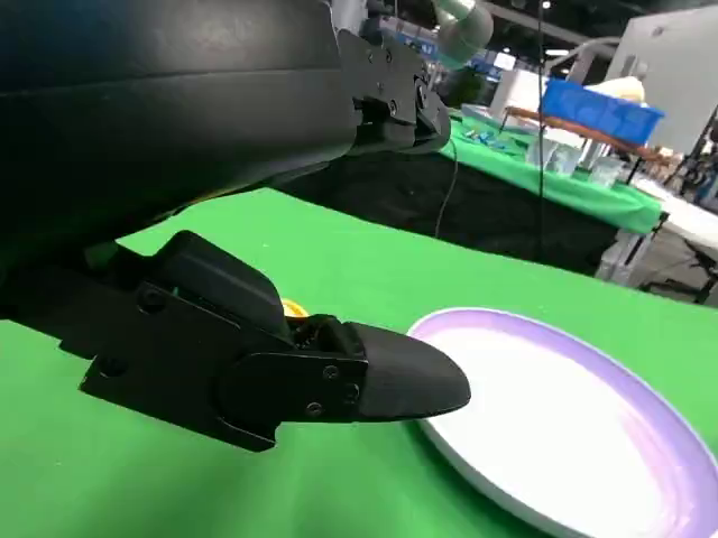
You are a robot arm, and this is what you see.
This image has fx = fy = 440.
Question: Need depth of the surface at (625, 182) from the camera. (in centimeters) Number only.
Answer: 102.9

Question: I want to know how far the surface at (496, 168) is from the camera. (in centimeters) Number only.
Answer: 85.5

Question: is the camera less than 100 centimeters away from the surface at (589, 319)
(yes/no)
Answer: yes

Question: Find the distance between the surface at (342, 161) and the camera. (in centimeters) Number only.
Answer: 82.1

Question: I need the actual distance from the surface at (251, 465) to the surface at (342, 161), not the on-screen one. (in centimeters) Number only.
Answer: 68.4

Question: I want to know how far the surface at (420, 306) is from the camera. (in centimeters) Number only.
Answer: 39.7

